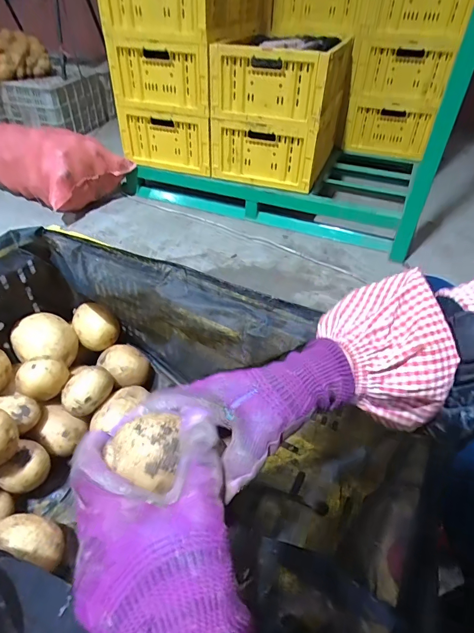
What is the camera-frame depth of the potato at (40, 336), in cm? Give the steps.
Edges: (10, 340), (78, 340)
Physical size across the view ~ 10.3 cm
Size in the image = 78 - 10 = 68 px
Focal length ~ 380 px
Depth = focal length * physical size / size in the image = 380 * 10.3 / 68 = 57.6 cm
